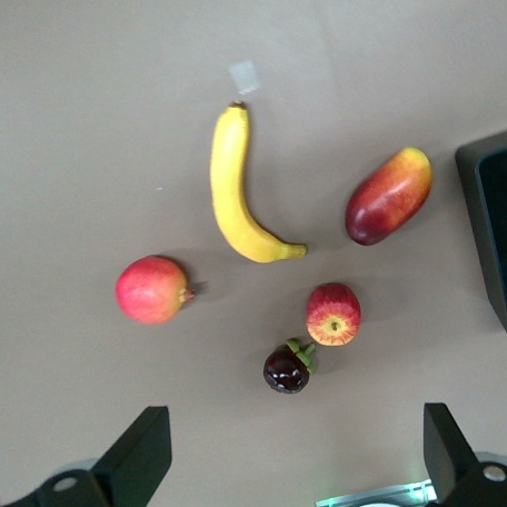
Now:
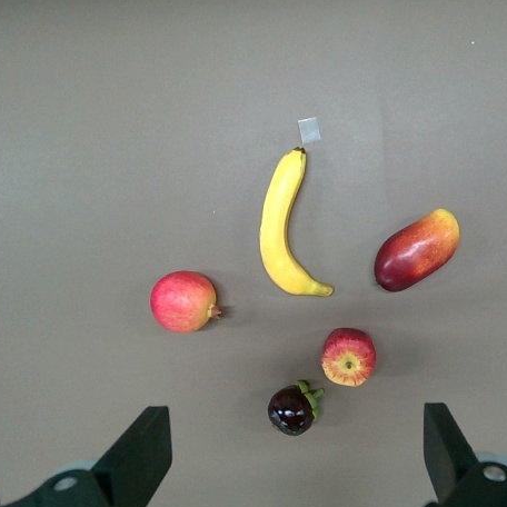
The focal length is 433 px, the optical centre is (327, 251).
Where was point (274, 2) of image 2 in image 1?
out of view
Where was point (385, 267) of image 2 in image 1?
[356, 221]
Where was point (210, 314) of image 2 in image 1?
[183, 299]
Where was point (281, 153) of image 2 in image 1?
[218, 111]
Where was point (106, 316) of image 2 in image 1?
[77, 313]
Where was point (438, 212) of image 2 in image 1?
[406, 154]
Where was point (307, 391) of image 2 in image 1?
[298, 350]
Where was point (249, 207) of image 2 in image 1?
[196, 177]
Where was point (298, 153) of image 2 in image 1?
[237, 111]
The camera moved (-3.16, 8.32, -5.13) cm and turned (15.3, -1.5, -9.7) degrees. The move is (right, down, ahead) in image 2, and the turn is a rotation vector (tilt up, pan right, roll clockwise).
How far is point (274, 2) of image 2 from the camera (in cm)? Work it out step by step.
Same point in image 1: out of view, so can't triangulate
Depth ≈ 53.2 cm
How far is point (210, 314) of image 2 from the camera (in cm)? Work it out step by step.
Same point in image 1: (183, 299)
Lens distortion: small
With the camera's turn undone = (183, 299) rotated by (-15.3, 1.5, 9.7) degrees = (171, 395)
Parallax in y = 395 - 314 = 81 px
Pixels from centre = 395 - 251 = 144 px
Depth = (focal length × move down - pixels from centre × move ahead) / parallax = (433 × 8.32 - 144 × (-5.13)) / 81 = (3602.56 - (-738.72)) / 81 = 4341.28 / 81 = 53.6 cm
